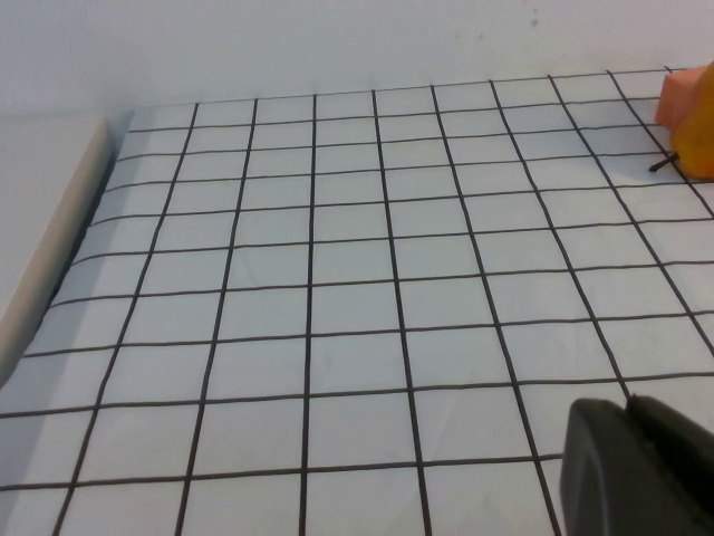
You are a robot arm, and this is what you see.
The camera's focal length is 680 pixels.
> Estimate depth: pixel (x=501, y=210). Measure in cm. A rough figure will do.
39 centimeters
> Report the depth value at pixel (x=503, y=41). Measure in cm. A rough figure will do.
50 centimeters
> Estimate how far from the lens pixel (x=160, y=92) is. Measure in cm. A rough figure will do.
51 centimeters
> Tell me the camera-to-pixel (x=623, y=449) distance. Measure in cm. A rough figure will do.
9 centimeters
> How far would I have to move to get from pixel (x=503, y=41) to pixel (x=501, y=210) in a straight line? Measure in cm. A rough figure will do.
17 centimeters
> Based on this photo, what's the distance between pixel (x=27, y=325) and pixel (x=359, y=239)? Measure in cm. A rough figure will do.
18 centimeters
